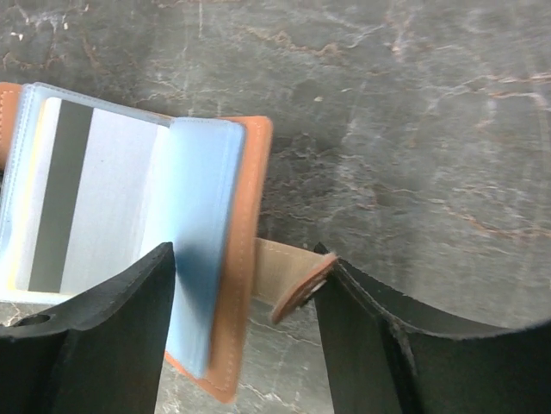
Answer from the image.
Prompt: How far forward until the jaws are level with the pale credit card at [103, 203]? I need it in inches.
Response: 1.0 in

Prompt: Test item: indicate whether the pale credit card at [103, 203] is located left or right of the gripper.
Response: left

